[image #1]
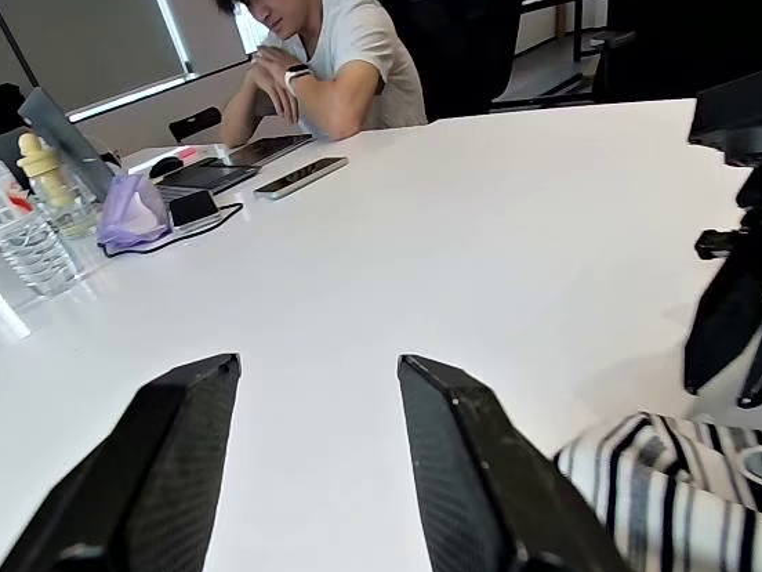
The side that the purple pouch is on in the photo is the left.
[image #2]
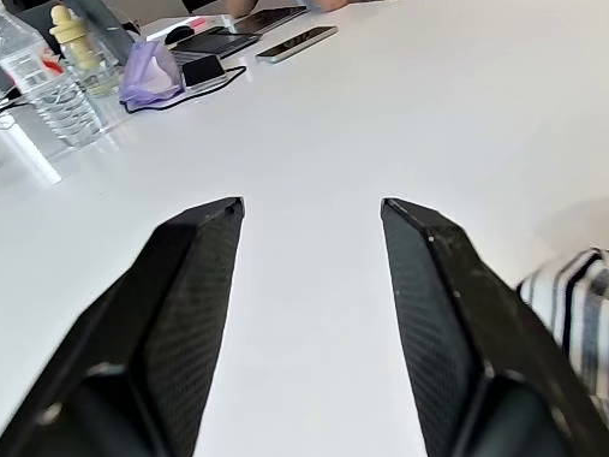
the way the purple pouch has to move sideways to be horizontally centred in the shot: right.
